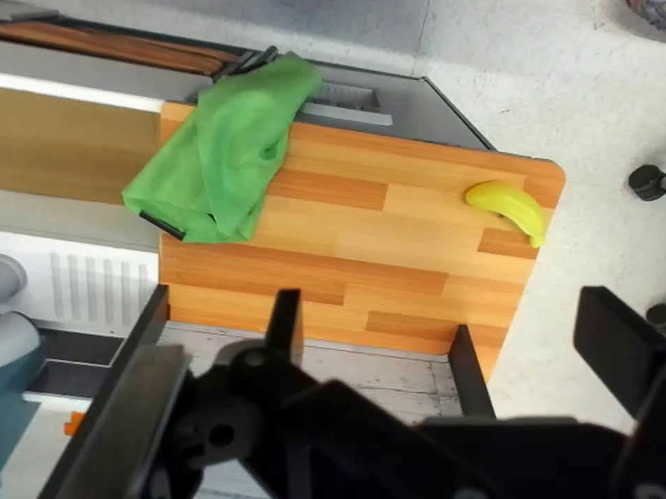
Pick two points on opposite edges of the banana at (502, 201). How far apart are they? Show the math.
Real span: about 8.3 cm
Endpoints: (477, 185), (545, 230)
Span in the image = sqrt((545 - 477)^2 + (230 - 185)^2) = 82 px
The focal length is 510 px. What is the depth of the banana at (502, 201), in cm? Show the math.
Depth = focal length * real span / span in the image = 510 * 8.3 / 82 = 51.6 cm
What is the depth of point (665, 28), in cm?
93.1
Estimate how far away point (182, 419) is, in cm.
10.3
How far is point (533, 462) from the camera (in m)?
0.09
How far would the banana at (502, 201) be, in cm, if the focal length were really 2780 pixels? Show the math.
Depth = focal length * real span / span in the image = 2780 * 8.3 / 82 = 281.4 cm
